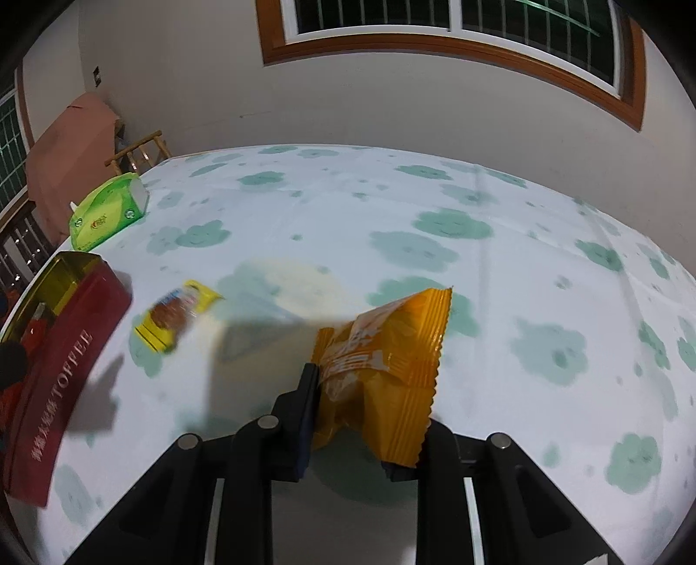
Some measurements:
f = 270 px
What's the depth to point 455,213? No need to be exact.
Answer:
9 in.
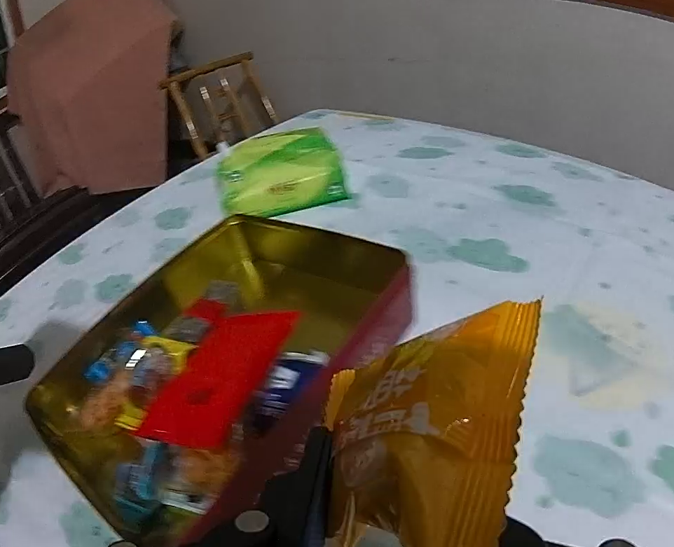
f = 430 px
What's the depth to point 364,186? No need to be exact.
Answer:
19 in.
